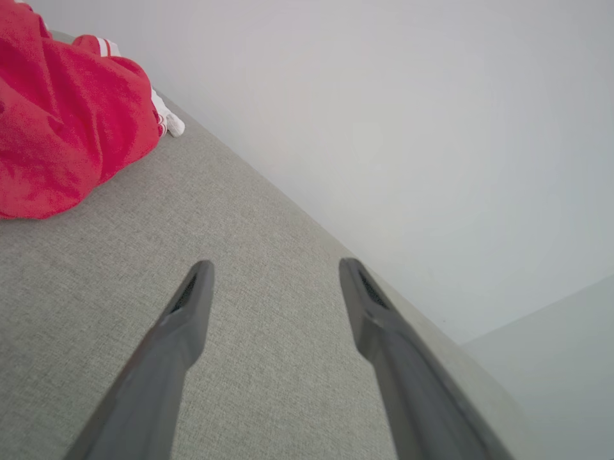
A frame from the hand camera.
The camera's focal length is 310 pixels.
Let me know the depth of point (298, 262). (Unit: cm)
33.2 centimeters
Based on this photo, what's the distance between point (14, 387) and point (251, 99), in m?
0.490 meters
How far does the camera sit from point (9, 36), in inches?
5.6 inches
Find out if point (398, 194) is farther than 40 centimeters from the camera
Yes
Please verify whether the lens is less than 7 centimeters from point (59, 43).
No
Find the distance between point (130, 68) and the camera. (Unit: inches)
8.8 inches
